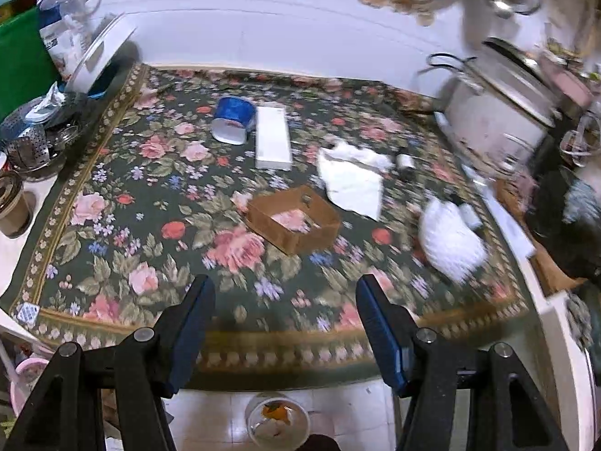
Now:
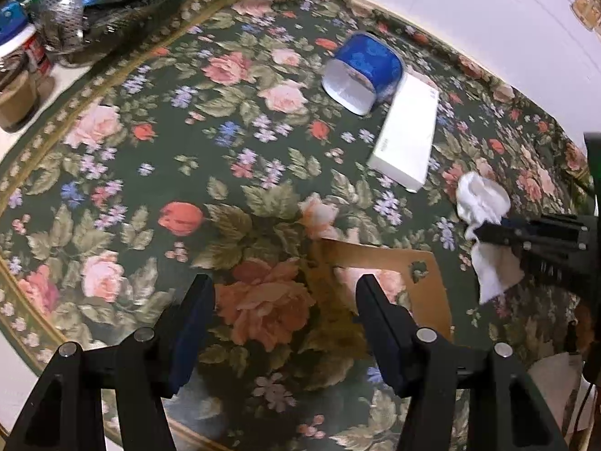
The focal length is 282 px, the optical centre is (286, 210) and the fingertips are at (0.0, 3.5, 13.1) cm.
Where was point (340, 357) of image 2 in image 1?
[290, 257]
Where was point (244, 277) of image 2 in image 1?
[221, 241]
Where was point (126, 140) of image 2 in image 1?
[116, 207]
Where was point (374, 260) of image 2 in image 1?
[281, 205]
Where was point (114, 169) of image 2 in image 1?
[118, 224]
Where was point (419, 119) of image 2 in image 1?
[276, 131]
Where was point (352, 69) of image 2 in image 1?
[226, 120]
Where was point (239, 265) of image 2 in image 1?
[216, 237]
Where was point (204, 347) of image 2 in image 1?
[219, 282]
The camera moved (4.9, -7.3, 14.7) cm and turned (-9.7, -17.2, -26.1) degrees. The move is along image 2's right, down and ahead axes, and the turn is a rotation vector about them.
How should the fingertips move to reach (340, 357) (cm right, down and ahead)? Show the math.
Match in image 1: (290, 257)
Lens distortion: too large to triangulate
Estimated depth ~ 15.9 cm
Right of the camera ~ 3.4 cm
Down from the camera ~ 9.3 cm
From the fingertips = (right, down, depth) - fingertips = (3.4, 9.3, 15.9) - (0.0, 3.5, 13.1) = (3.4, 5.8, 2.8) cm
Between the fingers? no
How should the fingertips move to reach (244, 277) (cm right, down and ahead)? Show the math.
Match in image 1: (221, 241)
Lens distortion: small
Without the rotation = (221, 241) rotated by (9.7, 17.2, 26.1) degrees = (308, 182)
Parallax in y = 182 - 277 = -95 px
Pixels from centre = 182 - 210 = -28 px
Depth = (focal length * move down - pixels from centre * move ahead) / parallax = (282 * (-7.3) - (-28) * 14.7) / (-95) = (-2058.6 - (-411.6)) / (-95) = -1647 / (-95) = 17.3 cm
Right of the camera = (x - centre x) * depth / focal length = (244 - 286) * 17.3 / 282 = -2.6 cm
Down from the camera = (y - centre y) * depth / focal length = (277 - 210) * 17.3 / 282 = 4.1 cm
From the fingertips = (right, down, depth) - fingertips = (-2.6, 4.1, 17.3) - (0.0, 3.5, 13.1) = (-2.6, 0.6, 4.2) cm
Between the fingers? no
